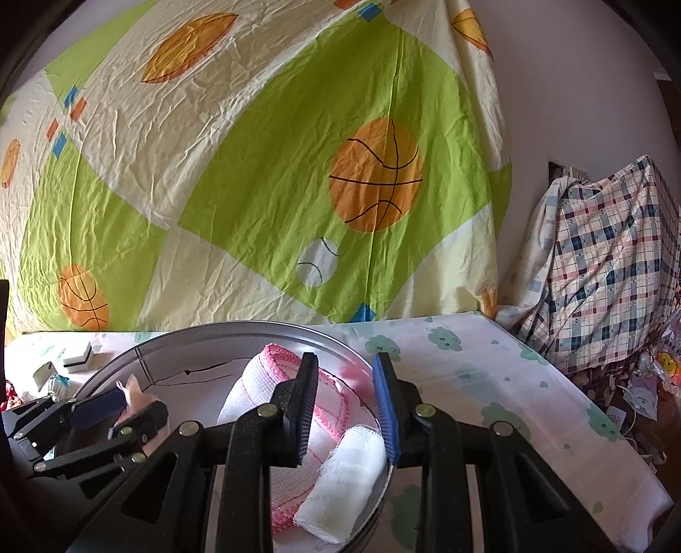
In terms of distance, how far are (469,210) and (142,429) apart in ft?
1.39

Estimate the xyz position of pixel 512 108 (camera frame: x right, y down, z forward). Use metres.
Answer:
(0.314, -0.342, 0.316)

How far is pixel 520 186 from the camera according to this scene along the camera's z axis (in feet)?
1.24

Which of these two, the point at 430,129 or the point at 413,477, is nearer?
the point at 413,477

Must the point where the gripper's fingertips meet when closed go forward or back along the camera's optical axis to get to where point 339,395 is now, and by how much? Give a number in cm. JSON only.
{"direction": "forward", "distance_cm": 7.7}

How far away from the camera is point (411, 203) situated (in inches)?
13.79

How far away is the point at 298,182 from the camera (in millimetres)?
330

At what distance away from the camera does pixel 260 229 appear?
0.35 metres

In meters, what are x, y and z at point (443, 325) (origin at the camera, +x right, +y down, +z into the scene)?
(0.154, 0.051, 0.383)

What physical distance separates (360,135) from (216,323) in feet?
0.99

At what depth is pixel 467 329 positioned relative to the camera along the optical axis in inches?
14.49

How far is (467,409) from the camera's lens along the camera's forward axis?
21.6 centimetres

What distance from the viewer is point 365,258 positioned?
37.4cm

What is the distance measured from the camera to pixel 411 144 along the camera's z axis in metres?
0.32

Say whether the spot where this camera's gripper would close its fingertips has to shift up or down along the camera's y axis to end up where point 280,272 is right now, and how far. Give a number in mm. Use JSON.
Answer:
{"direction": "up", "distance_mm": 66}

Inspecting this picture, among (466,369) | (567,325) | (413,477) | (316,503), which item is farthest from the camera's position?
(567,325)

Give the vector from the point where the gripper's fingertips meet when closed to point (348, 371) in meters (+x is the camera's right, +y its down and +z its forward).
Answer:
(0.004, 0.032, 0.094)

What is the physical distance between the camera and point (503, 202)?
0.34 m

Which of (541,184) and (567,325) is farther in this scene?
(541,184)

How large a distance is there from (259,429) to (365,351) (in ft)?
0.89

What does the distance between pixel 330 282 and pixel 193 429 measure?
0.32 m

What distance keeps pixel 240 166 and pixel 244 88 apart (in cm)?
11.4

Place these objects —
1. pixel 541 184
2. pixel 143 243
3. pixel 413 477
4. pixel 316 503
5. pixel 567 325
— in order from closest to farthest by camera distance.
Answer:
1. pixel 316 503
2. pixel 413 477
3. pixel 143 243
4. pixel 567 325
5. pixel 541 184

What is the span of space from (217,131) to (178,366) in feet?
0.97

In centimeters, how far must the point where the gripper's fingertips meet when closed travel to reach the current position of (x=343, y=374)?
10.8

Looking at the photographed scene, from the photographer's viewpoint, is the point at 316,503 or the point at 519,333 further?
the point at 519,333

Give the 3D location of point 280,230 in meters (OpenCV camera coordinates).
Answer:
(-0.088, -0.087, 0.350)
